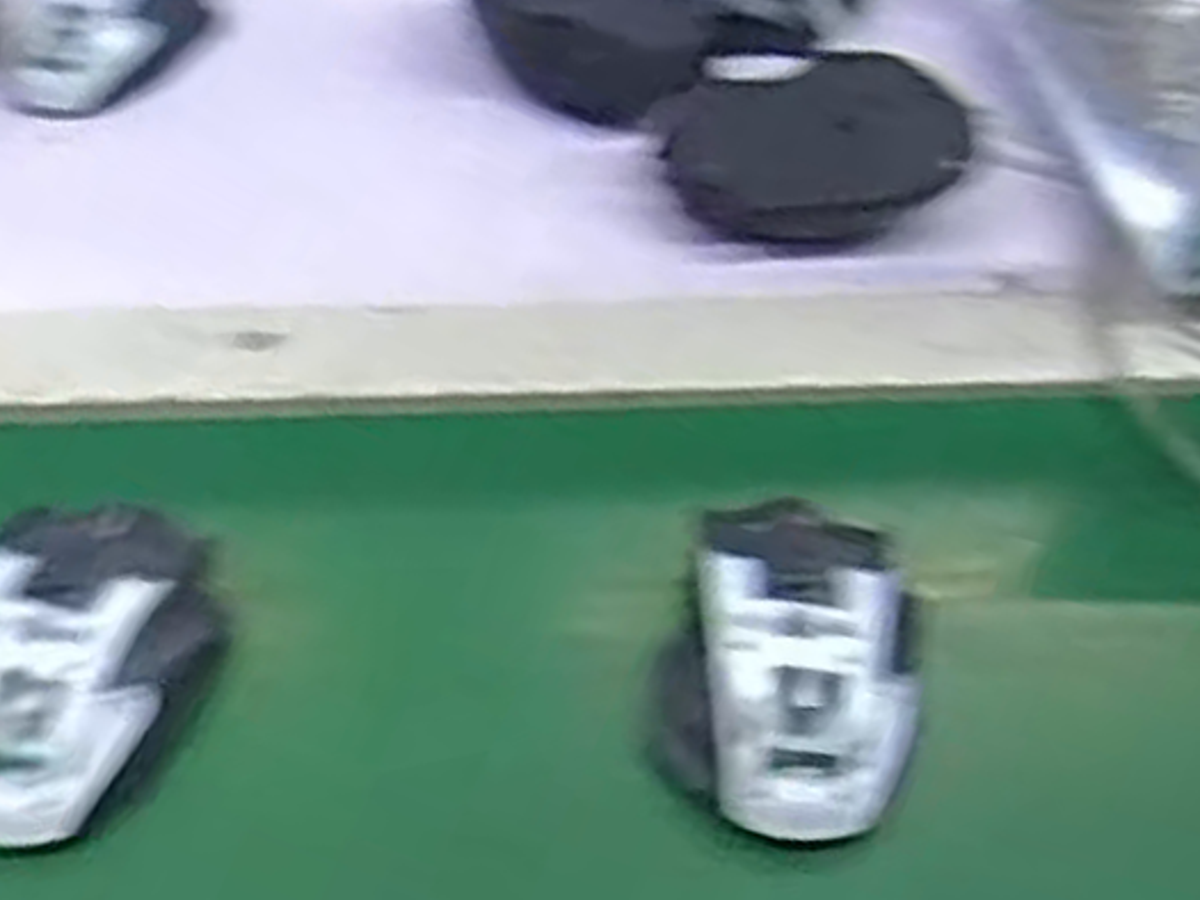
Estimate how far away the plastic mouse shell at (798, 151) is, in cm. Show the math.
Edges: (669, 188), (974, 122)
Actual size: about 11.9 cm
Size in the image = sqrt((974 - 669)^2 + (188 - 122)^2) = 312 px
Focal length: about 1820 px
Depth = focal length * actual size / size in the image = 1820 * 11.9 / 312 = 69.4 cm
